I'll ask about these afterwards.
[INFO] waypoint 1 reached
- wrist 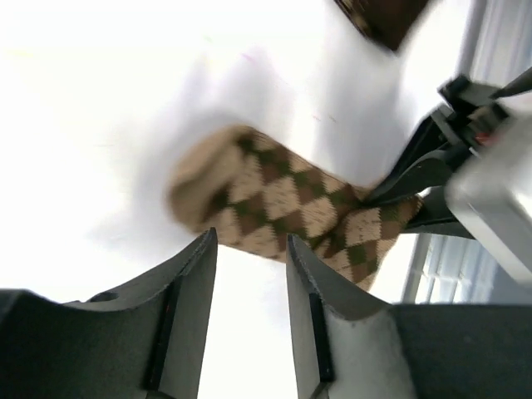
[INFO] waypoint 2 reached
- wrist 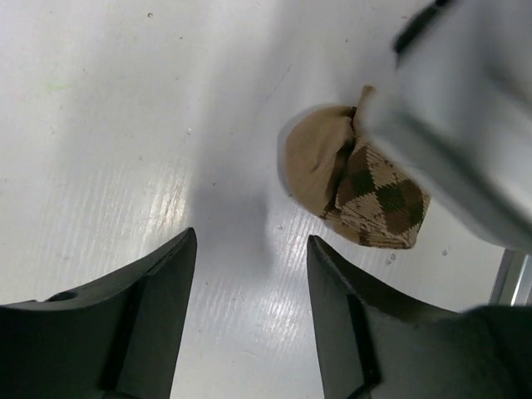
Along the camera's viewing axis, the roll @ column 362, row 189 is 0.168 m out.
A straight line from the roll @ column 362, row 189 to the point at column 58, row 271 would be 0.189 m long.
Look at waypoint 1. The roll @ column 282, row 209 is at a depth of 0.234 m.
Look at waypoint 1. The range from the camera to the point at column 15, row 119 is 0.184 m.
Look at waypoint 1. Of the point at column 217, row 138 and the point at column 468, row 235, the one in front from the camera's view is the point at column 468, row 235.
